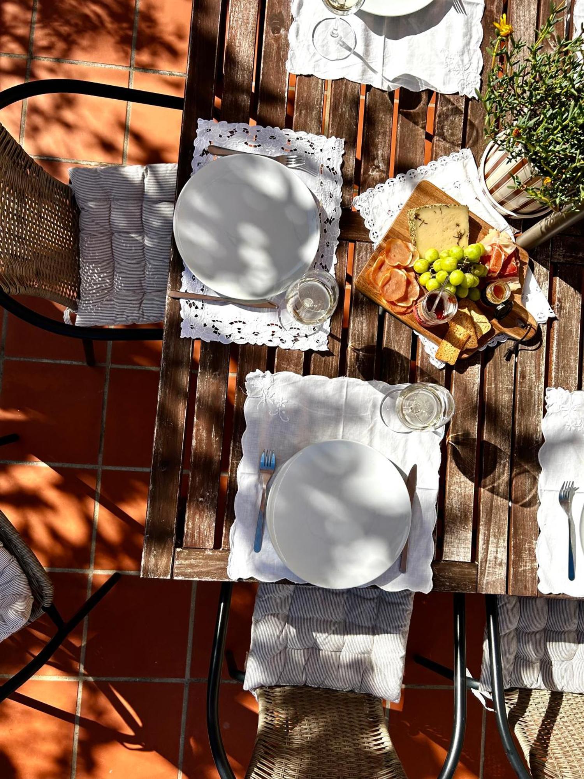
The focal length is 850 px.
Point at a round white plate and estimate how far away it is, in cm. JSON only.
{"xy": [247, 226], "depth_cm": 158.4}
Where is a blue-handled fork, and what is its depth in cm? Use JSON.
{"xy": [265, 478], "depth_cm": 160.1}
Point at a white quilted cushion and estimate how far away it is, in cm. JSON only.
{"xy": [329, 638], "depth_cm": 188.6}
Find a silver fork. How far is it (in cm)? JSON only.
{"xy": [570, 525], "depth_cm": 164.9}
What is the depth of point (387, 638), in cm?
189.2
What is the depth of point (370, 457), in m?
1.585
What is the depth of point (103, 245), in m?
1.948
